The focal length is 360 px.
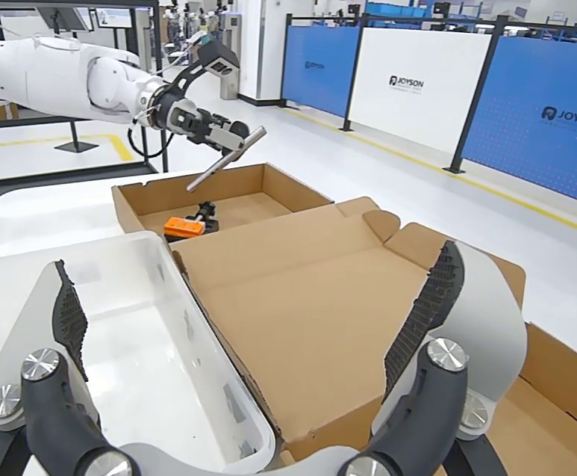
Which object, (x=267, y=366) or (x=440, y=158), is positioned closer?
(x=267, y=366)

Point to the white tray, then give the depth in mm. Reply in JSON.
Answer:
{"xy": [146, 272], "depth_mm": 432}

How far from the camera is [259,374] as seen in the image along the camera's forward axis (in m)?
0.316

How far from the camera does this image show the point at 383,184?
288.9 centimetres

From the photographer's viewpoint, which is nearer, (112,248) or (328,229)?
(112,248)

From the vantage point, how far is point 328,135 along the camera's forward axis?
397.3cm

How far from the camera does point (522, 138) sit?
2.850m

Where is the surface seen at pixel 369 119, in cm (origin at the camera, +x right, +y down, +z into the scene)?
(80.2, -124.6, 399.4)

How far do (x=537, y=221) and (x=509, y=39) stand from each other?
1.381 m

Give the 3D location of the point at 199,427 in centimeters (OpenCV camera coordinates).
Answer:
(-8.5, 17.4, 31.8)

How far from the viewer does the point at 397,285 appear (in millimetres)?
460

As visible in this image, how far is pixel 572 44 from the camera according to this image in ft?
8.089

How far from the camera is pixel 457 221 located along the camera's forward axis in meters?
2.436

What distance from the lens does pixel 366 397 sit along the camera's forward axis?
11.96 inches

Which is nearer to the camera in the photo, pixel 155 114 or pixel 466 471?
pixel 466 471

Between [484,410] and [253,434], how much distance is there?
18.5 cm

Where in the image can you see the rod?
(228,157)

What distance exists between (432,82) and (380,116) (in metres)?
0.657
